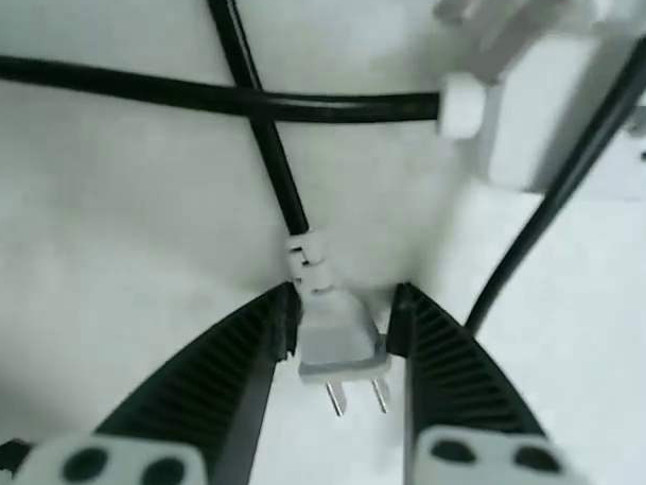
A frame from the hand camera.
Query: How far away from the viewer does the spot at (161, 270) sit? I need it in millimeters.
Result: Around 127 millimeters.
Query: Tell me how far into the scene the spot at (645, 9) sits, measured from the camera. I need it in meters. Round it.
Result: Around 0.09 meters.
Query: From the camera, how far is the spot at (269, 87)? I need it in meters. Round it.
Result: Around 0.10 meters.
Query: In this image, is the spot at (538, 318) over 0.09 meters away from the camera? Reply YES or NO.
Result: YES.
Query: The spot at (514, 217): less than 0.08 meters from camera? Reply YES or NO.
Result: NO.
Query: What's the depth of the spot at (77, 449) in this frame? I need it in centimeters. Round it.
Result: Around 7 centimeters.
